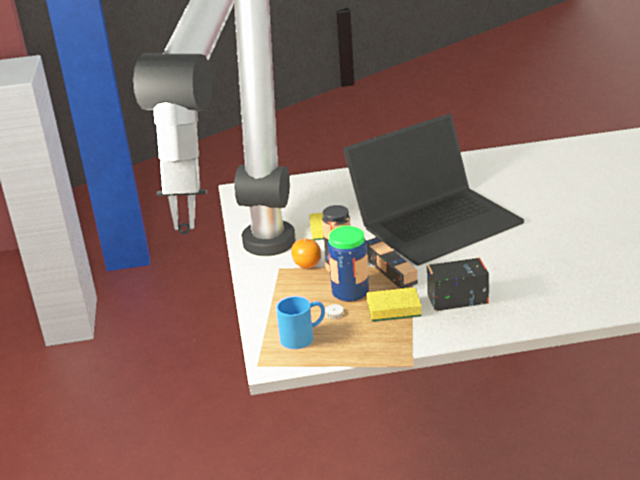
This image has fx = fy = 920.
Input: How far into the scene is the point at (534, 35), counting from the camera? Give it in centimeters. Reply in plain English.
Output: The point at (534, 35) is at a depth of 585 cm.
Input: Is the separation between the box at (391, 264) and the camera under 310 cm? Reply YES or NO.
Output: YES
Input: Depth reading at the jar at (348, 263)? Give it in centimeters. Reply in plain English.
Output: The distance from the camera to the jar at (348, 263) comes out to 195 cm.
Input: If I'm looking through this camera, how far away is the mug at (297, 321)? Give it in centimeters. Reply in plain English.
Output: The mug at (297, 321) lies at roughly 184 cm from the camera.
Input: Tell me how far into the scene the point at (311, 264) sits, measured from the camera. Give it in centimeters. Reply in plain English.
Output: Relative to the camera, the point at (311, 264) sits at a depth of 211 cm.
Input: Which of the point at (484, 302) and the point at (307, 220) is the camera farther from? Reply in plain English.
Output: Of the point at (484, 302) and the point at (307, 220), the more remote from the camera is the point at (307, 220).
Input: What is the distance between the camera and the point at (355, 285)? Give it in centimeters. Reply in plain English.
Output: The point at (355, 285) lies at roughly 198 cm from the camera.
